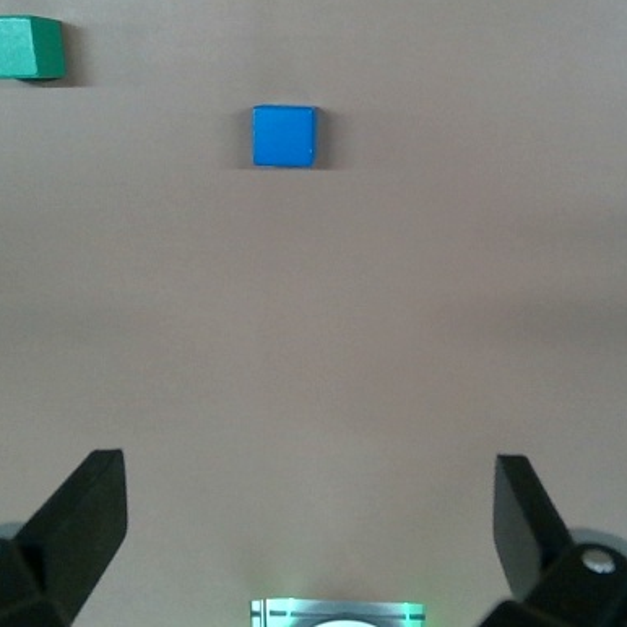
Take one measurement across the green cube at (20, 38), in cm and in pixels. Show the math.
Physical size ≈ 5.1 cm
Edges: (20, 15), (20, 80)
Size in pixels = 80 − 15 = 65 px
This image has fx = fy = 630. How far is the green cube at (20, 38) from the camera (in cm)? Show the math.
Depth = focal length × physical size ÷ size in pixels = 630 × 5.1 ÷ 65 = 49.4 cm
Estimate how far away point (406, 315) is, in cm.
61.3
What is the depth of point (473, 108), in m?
0.564
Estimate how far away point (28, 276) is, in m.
0.610
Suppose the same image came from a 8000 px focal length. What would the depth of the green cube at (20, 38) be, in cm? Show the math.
Depth = focal length × physical size ÷ size in pixels = 8000 × 5.1 ÷ 65 = 627.7 cm
